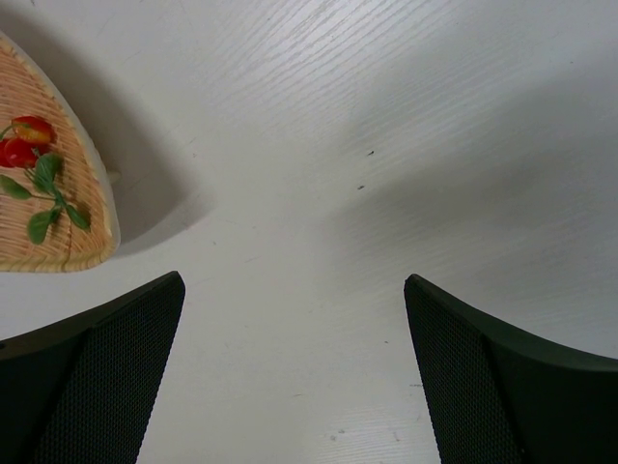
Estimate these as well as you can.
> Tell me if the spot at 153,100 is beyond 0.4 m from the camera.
No.
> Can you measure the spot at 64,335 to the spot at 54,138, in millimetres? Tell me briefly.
The distance separating the spot at 64,335 and the spot at 54,138 is roughly 276 mm.
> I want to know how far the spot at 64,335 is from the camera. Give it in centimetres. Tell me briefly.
The camera is separated from the spot at 64,335 by 8.4 cm.
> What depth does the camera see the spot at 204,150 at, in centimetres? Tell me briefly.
The distance between the lens and the spot at 204,150 is 25.7 cm.
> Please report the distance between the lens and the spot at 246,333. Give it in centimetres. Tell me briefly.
Along the camera's viewing axis, the spot at 246,333 is 32.6 cm out.
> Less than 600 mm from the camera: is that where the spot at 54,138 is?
Yes.
